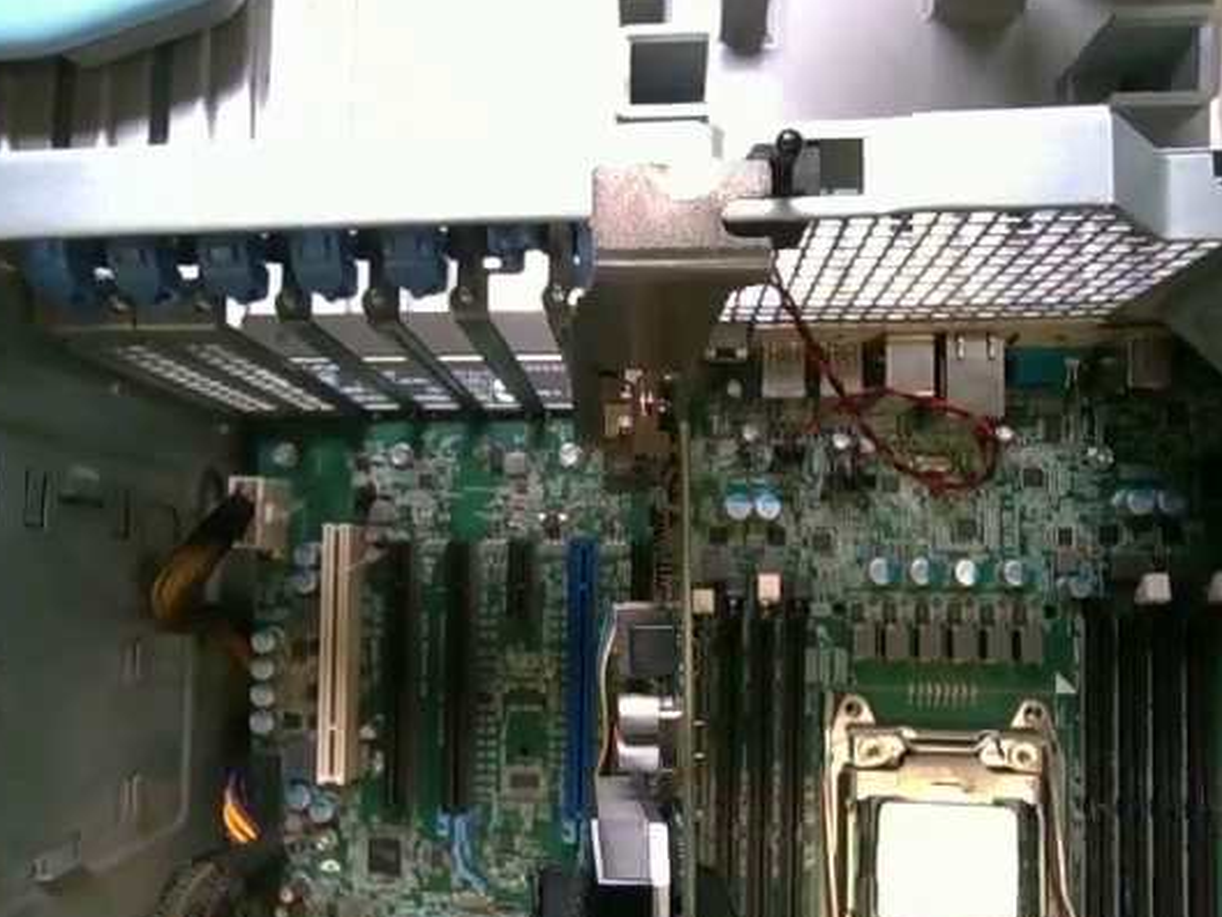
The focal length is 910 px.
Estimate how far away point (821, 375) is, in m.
0.284
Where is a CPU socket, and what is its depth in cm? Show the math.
Position in the image: (943, 821)
Edge pixels: (828, 852), (1066, 852)
Apparent size = 1066 - 828 = 238 px
Physical size ≈ 7.3 cm
Depth = focal length · physical size / apparent size = 910 · 7.3 / 238 = 27.9 cm
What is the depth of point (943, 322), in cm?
26.2
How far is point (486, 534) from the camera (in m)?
0.311
